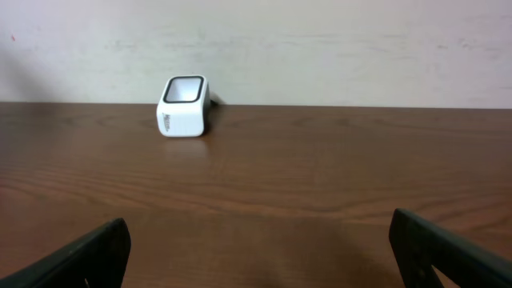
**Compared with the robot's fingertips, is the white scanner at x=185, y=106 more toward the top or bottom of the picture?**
The white scanner at x=185, y=106 is nearer the top of the picture than the robot's fingertips.

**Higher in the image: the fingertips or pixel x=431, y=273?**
The fingertips are higher in the image.

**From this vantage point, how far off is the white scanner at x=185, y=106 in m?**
About 0.472 metres.

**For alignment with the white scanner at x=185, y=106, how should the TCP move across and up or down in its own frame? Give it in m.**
It's 0.127 metres left and 0.063 metres down in the gripper's frame.

